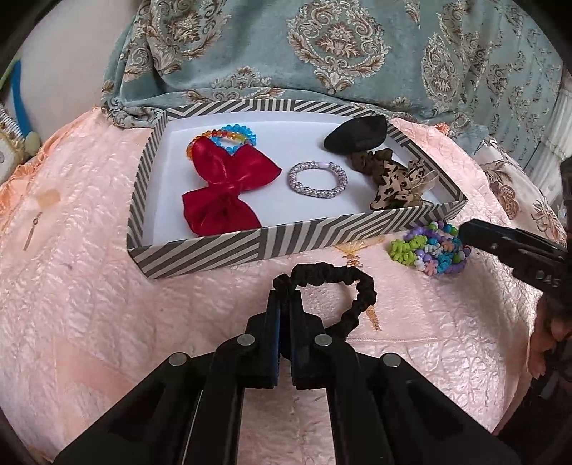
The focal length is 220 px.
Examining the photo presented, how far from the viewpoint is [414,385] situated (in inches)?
2.00

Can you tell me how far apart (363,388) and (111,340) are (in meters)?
0.139

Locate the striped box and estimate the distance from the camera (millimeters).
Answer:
(200, 254), 120 millimeters

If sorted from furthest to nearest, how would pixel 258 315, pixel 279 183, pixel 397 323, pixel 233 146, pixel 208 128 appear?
pixel 208 128 > pixel 233 146 > pixel 279 183 > pixel 397 323 > pixel 258 315

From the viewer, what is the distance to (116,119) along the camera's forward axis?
0.846ft

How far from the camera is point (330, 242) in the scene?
0.156 m

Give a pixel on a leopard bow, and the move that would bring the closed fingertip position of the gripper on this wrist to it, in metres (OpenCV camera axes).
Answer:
(397, 182), offset (0.099, -0.086, 0.043)

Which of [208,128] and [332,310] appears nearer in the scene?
[332,310]

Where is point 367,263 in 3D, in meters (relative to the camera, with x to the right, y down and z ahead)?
(0.063, 0.018, 0.161)

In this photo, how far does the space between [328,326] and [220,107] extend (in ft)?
0.927

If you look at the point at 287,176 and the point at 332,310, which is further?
the point at 287,176

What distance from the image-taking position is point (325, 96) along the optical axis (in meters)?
0.352

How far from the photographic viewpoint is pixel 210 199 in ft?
0.465

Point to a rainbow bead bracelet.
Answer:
[223, 138]

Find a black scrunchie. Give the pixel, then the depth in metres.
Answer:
(343, 283), 0.145 metres

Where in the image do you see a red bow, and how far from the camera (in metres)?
(229, 186), 0.162 metres

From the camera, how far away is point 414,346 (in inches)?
4.66

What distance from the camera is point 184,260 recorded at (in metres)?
0.119

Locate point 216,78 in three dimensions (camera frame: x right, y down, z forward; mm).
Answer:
(-127, -295, 306)

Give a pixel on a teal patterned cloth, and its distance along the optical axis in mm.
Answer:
[322,54], 305 mm

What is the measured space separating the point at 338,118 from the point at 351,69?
150 millimetres

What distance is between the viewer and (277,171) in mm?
197

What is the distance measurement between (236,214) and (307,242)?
5.3 centimetres
